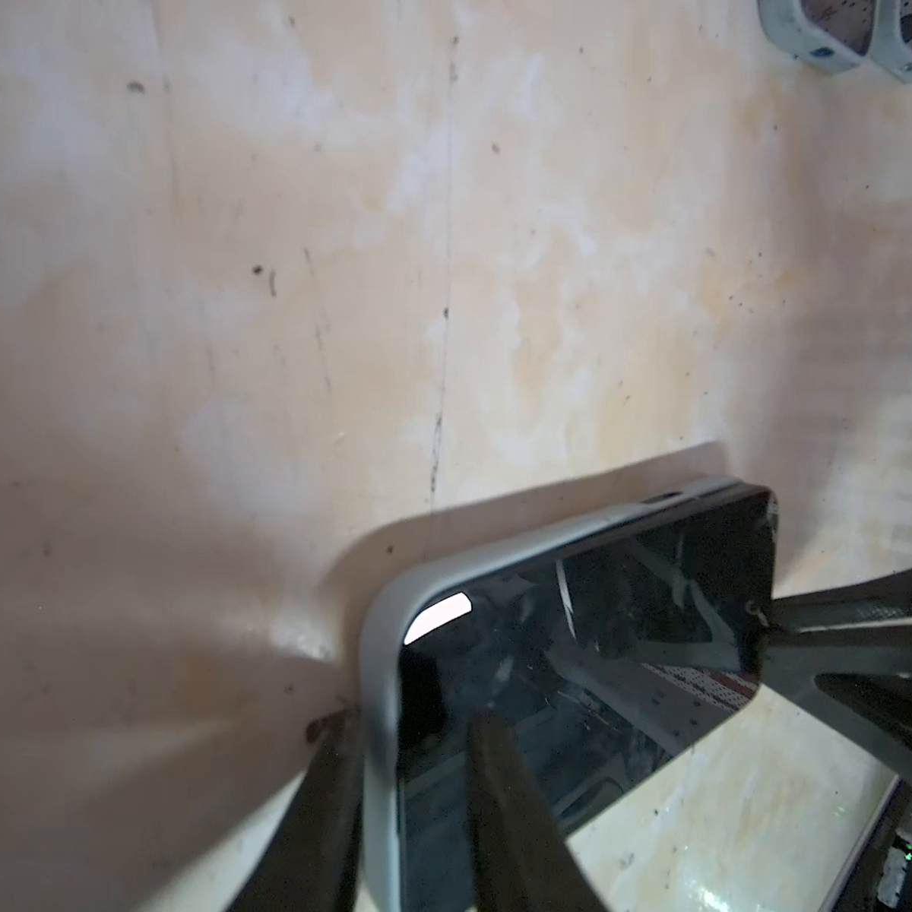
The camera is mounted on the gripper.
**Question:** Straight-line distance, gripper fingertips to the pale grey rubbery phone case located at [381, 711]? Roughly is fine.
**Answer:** 1 cm

